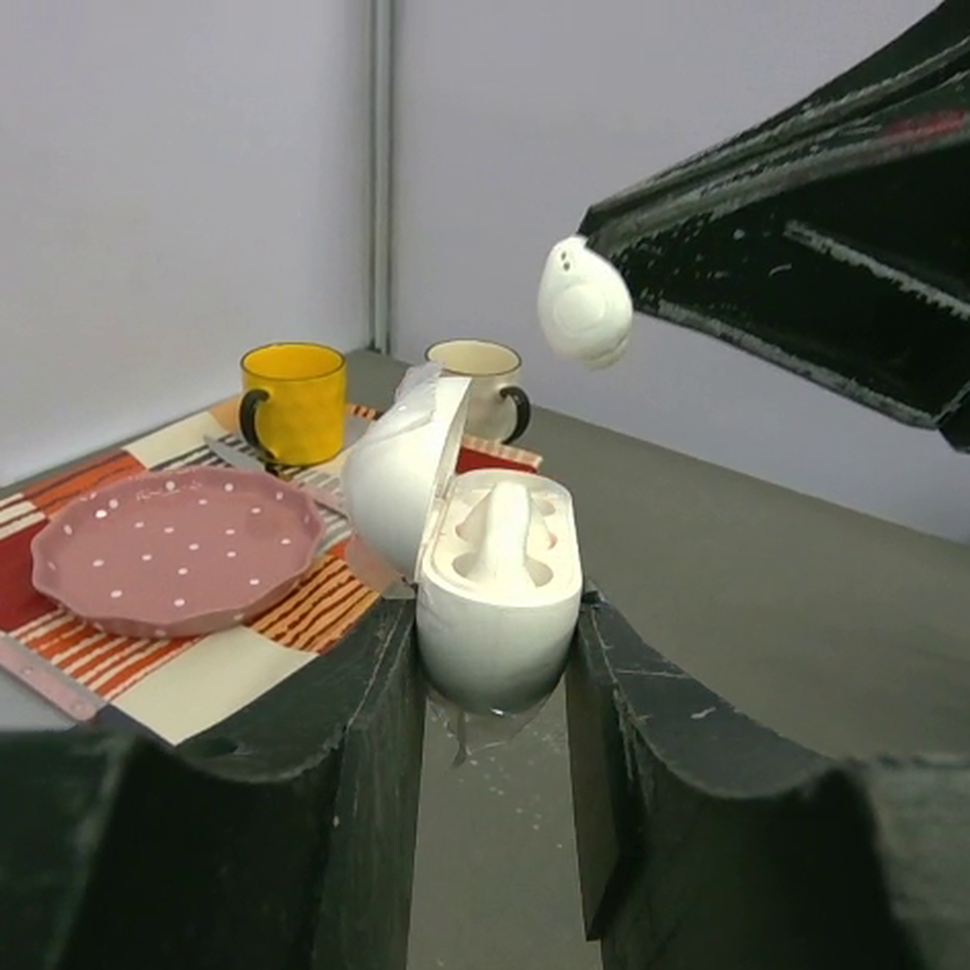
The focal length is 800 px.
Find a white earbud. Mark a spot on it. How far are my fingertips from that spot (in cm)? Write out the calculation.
Where the fingertips would meet: pixel (495, 597), depth: about 14.9 cm
White earbud: pixel (587, 312), depth: about 13.4 cm
Forward = object depth - fingertip depth = 13.4 - 14.9 = -1.5 cm
Right of the fingertips: about 1.5 cm
Down from the fingertips: about -4.9 cm
Distance = sqrt(forward^2 + right^2 + down^2) = sqrt((-1.5)^2 + 1.5^2 + (-4.9)^2) = 5.3 cm
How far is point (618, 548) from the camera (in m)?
0.635
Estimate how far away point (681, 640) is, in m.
0.542
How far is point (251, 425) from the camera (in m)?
0.655
